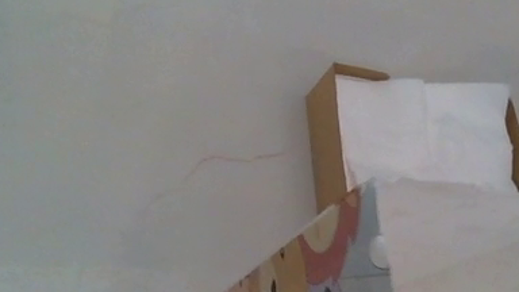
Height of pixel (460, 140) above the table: 4.7 cm
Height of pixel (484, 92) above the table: 6.0 cm
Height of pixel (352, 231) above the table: 25.3 cm
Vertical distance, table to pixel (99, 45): 0.0 cm
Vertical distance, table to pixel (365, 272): 25.9 cm
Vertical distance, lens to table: 38.9 cm
